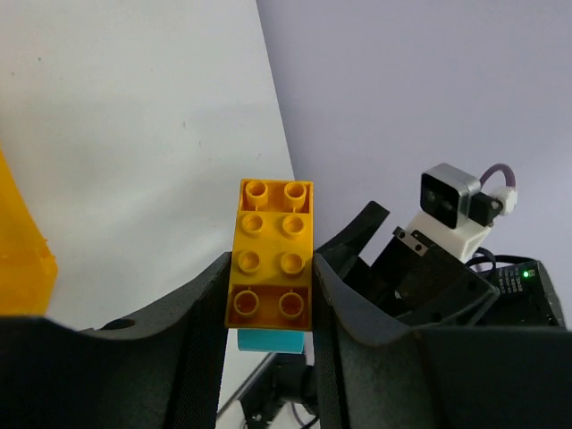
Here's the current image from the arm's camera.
How far away from the viewer does the spot at pixel (x=16, y=132) sit? In metres, please. Return JSON.
Answer: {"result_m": 0.307}
So how far is the spot at pixel (x=456, y=136) from the spot at pixel (x=397, y=165)? In metres, please. Return JSON.
Answer: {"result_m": 0.117}
what is distance of the yellow brick at (x=272, y=255) to the camera
In metres, please. Return JSON.
Answer: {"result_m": 0.136}
what is distance between the spot at pixel (x=29, y=119) and the yellow brick at (x=272, y=255)
In metres, please. Return JSON.
Answer: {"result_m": 0.311}
